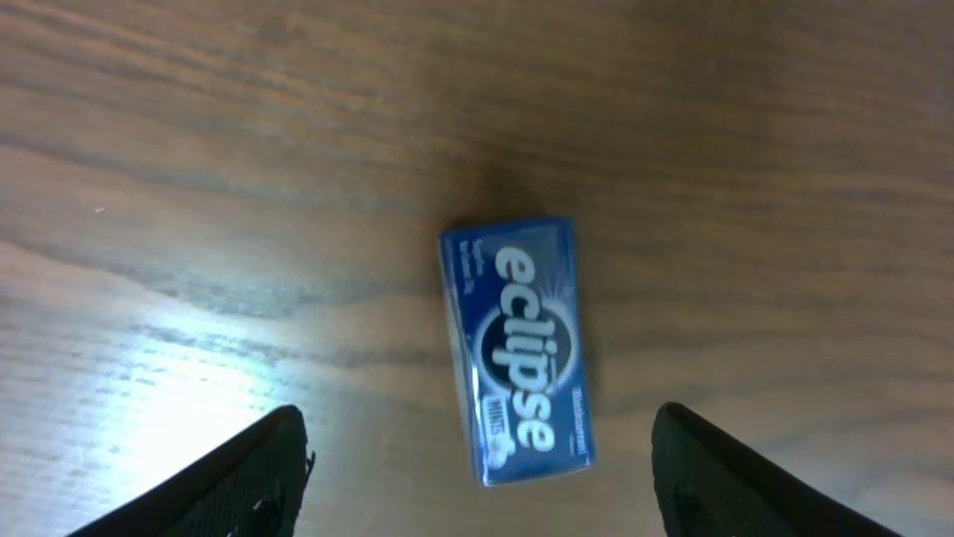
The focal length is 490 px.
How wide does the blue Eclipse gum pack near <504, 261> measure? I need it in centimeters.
4 cm
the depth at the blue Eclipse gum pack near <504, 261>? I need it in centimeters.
14 cm
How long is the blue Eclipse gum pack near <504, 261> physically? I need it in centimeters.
8 cm
